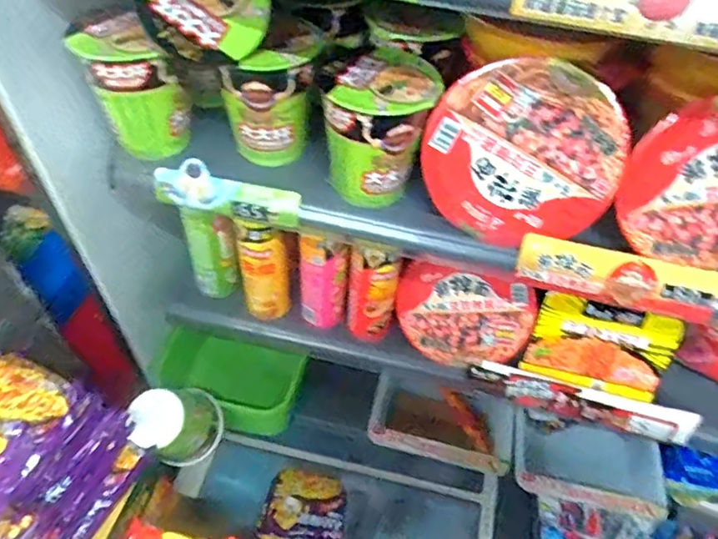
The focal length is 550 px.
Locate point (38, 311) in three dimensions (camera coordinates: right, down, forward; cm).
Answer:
(-43.5, 5.7, 74.6)

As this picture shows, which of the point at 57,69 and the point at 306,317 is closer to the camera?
the point at 57,69

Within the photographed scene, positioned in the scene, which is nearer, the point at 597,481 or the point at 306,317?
the point at 306,317

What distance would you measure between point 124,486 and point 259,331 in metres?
0.271

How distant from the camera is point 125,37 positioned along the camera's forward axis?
55.5cm

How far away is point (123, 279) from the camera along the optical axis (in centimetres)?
78.9

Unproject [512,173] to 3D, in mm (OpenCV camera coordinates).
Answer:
(152, -95, 543)

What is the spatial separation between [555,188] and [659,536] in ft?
3.379

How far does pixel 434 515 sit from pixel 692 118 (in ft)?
2.863

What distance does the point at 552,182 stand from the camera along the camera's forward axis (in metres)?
0.537

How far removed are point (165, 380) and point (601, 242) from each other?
711 millimetres

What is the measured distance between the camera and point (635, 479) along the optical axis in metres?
0.966

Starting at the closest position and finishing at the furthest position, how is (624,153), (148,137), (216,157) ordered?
(624,153)
(148,137)
(216,157)

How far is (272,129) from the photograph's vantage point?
0.598 meters

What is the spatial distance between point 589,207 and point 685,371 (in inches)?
15.81

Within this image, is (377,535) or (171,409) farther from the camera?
(377,535)

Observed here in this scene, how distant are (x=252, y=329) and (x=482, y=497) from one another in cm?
60.5

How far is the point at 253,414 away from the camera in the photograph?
919mm

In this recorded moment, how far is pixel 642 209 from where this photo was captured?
1.774 ft

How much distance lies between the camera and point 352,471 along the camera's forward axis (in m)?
1.100

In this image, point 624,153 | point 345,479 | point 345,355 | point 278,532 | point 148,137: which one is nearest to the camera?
point 624,153

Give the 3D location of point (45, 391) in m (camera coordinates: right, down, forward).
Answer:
(-0.342, 0.133, 0.599)

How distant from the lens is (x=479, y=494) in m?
1.094
